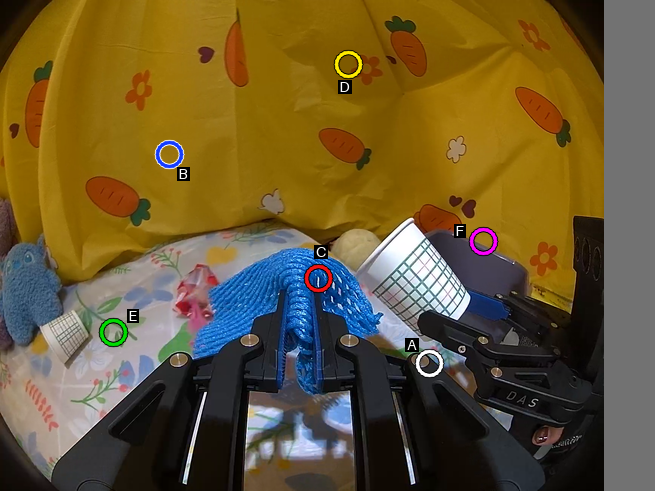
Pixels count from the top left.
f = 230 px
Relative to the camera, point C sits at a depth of 13 cm.
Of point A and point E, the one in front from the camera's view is point A.
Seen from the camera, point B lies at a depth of 35 cm.
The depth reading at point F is 45 cm.
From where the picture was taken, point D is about 42 cm away.
